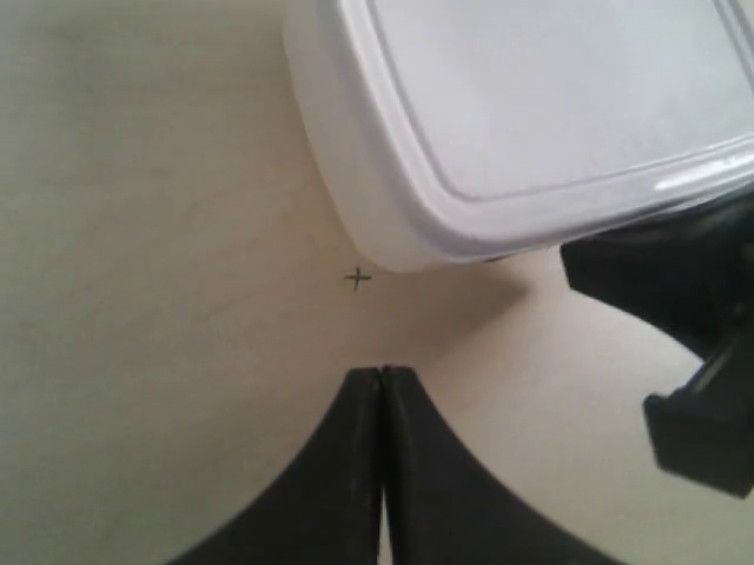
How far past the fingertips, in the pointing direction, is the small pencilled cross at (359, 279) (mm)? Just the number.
101
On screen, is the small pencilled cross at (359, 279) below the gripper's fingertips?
no
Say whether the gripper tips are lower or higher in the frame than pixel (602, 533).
higher
